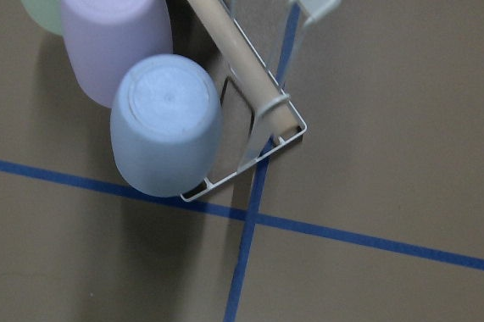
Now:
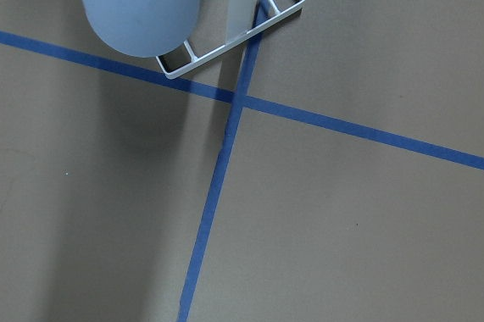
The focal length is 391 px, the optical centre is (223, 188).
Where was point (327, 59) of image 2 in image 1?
[328, 177]
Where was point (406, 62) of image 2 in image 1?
[398, 176]
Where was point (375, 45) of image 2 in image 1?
[369, 162]
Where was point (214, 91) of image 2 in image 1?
[228, 210]
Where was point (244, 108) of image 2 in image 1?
[256, 225]
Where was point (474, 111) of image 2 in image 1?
[463, 216]
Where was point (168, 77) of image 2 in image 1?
[185, 200]
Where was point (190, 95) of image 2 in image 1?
[206, 215]
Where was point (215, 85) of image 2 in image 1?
[229, 205]
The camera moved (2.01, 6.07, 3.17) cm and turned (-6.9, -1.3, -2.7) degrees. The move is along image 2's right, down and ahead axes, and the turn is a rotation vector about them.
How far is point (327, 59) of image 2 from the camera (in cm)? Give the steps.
Match in image 1: (328, 177)
Lens distortion: small
With the camera's turn undone = (328, 177) rotated by (6.9, 1.3, 2.7) degrees = (340, 135)
Parallax in y = 135 - 59 = 76 px
Pixels from centre = 135 - 188 = -53 px
Depth = (focal length × move down - pixels from centre × move ahead) / parallax = (391 × 6.07 - (-53) × 3.17) / 76 = (2373.37 - (-168.01)) / 76 = 2541.38 / 76 = 33.4 cm
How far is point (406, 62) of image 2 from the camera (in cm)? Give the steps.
Match in image 1: (398, 176)
Lens distortion: small
With the camera's turn undone = (398, 176) rotated by (6.9, 1.3, 2.7) degrees = (412, 137)
Parallax in y = 137 - 62 = 75 px
Pixels from centre = 137 - 188 = -51 px
Depth = (focal length × move down - pixels from centre × move ahead) / parallax = (391 × 6.07 - (-51) × 3.17) / 75 = (2373.37 - (-161.67)) / 75 = 2535.04 / 75 = 33.8 cm
